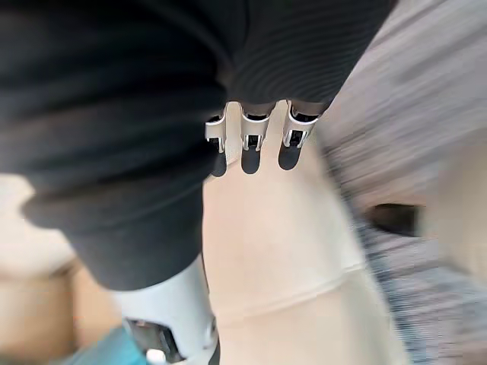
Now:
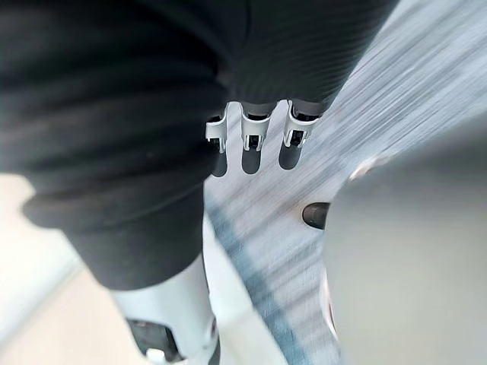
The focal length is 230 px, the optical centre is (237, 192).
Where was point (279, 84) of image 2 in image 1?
on the gripper
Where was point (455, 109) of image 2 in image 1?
out of view
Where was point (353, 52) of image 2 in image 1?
on the gripper
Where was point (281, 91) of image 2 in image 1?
on the gripper
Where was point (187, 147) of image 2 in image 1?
on the gripper
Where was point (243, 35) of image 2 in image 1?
on the gripper
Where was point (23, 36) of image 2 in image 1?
on the gripper
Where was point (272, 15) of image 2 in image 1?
on the gripper
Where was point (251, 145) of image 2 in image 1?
on the gripper
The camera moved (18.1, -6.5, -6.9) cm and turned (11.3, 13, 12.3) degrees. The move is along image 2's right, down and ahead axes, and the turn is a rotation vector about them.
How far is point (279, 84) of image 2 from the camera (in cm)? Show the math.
Match in image 1: it moves with the camera, so can't triangulate
Estimated depth: about 8.4 cm
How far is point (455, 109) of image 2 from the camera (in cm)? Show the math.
Match in image 1: out of view, so can't triangulate
Estimated depth: about 46.0 cm
